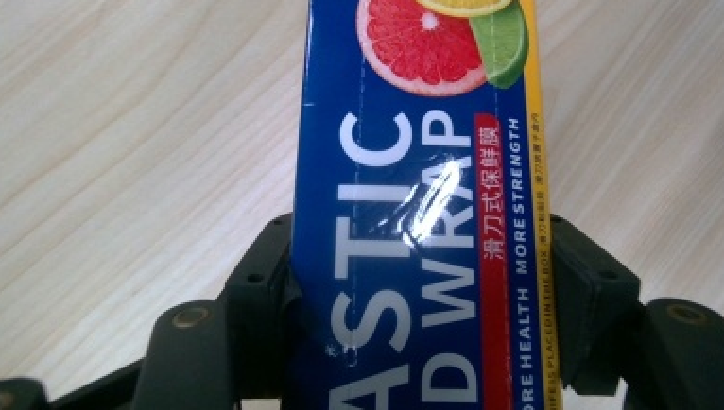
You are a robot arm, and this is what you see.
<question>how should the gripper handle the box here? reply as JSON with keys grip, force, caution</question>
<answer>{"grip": "hold across the narrow sides", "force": "light to moderate", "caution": "don't crush the cardboard"}</answer>
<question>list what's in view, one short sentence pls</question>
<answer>A blue plastic wrap box, black gripper fingers and a light wood-grain surface.</answer>
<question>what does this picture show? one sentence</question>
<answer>A black two-sided gripper is around a blue box with citrus fruit pictures and large white lettering, over a pale wood-grain surface.</answer>
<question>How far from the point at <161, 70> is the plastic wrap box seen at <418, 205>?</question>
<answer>145 millimetres</answer>
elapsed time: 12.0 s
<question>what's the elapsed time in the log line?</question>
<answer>12.0 s</answer>
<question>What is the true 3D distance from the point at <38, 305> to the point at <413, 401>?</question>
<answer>164 millimetres</answer>
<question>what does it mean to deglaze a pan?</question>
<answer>Loosening browned bits with liquid</answer>
